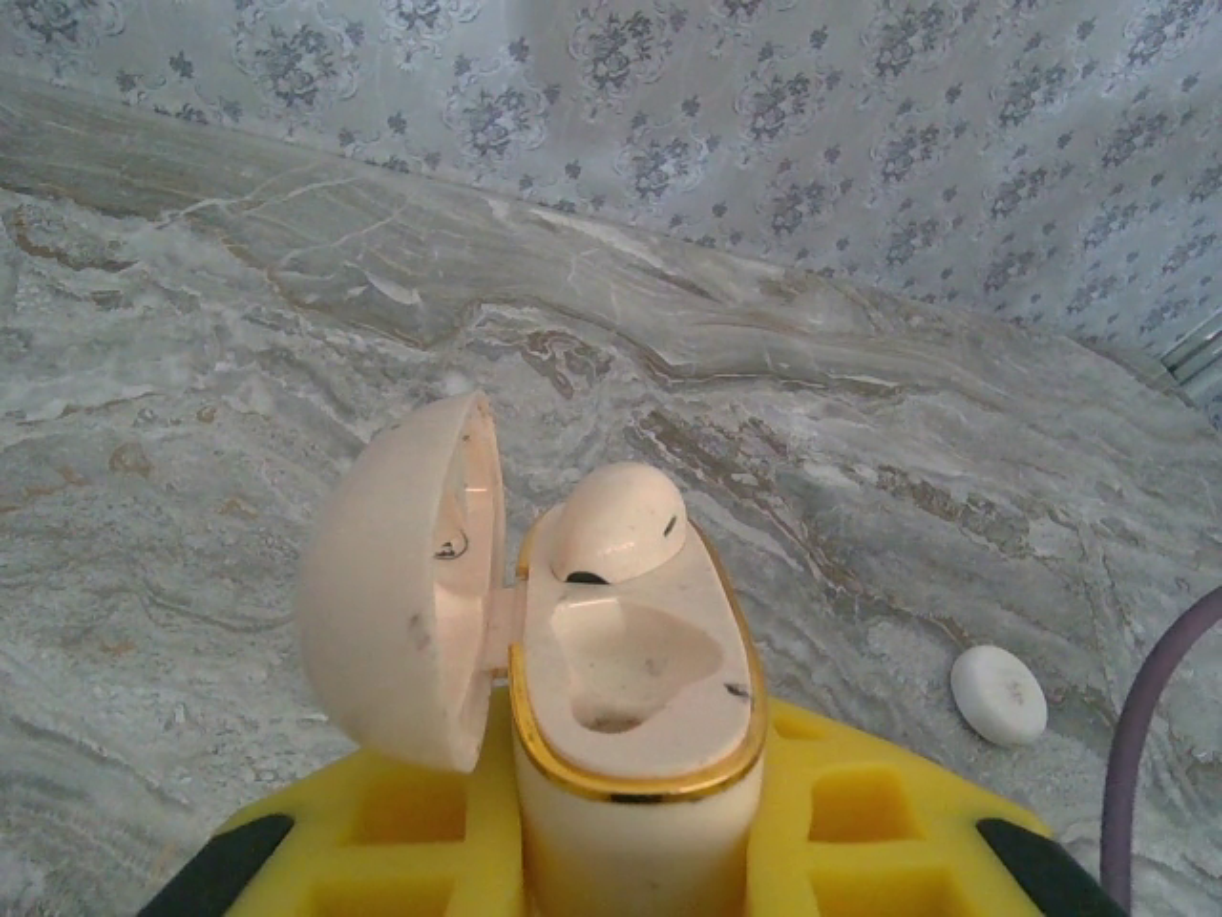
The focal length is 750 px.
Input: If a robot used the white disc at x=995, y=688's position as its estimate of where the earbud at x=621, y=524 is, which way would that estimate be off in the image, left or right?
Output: right
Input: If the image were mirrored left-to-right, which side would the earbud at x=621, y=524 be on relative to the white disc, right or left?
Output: right
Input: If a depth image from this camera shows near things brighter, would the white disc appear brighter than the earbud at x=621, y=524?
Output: no
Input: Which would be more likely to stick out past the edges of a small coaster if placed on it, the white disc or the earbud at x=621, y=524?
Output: the white disc
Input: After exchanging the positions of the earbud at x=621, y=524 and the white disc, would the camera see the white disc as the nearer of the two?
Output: yes
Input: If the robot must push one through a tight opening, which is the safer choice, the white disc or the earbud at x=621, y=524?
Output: the earbud
